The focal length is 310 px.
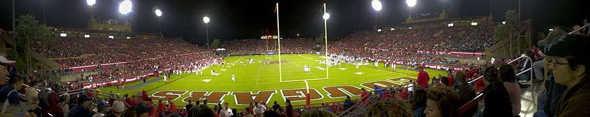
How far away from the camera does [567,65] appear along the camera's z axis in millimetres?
2078

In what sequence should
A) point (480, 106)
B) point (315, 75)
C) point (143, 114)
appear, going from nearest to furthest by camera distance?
point (143, 114) → point (480, 106) → point (315, 75)

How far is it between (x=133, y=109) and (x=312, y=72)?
35668 mm

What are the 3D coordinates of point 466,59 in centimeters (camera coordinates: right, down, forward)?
(2125, 12, 3872)

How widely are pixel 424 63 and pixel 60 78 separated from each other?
1631 inches

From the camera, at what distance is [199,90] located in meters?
28.1

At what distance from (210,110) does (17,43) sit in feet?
134

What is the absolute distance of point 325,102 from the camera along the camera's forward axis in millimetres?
21141

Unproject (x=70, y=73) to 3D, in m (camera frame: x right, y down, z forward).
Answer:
(-22.96, 1.56, 31.94)

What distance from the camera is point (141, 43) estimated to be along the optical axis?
219ft

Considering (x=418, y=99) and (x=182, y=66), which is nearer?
(x=418, y=99)

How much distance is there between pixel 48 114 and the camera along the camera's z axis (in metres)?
6.05

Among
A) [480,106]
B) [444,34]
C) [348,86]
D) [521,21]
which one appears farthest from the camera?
[444,34]

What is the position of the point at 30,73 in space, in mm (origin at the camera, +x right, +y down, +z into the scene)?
(-25273, 1395, 29891)

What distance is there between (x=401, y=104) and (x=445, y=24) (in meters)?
72.1

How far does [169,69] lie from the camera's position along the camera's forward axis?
42562 millimetres

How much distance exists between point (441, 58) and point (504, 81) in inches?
1651

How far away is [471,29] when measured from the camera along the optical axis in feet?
182

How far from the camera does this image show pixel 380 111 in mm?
2527

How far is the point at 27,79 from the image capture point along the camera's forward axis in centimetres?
1675

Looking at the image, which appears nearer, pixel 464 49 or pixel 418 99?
pixel 418 99

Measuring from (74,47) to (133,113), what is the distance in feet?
164

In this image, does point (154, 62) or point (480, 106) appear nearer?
point (480, 106)
